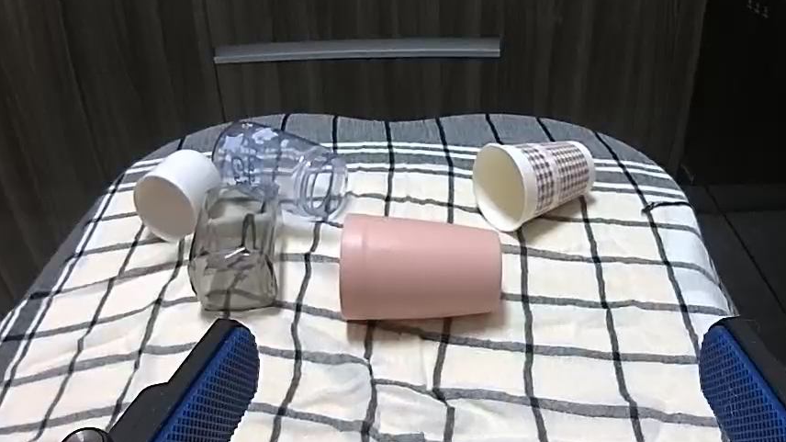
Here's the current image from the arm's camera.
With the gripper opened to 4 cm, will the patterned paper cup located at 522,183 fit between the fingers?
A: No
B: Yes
A
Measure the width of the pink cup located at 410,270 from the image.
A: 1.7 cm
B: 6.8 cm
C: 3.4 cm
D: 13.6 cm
B
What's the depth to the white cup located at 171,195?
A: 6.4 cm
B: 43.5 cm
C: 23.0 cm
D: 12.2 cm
B
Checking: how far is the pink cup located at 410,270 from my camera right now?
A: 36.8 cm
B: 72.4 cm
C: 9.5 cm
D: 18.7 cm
A
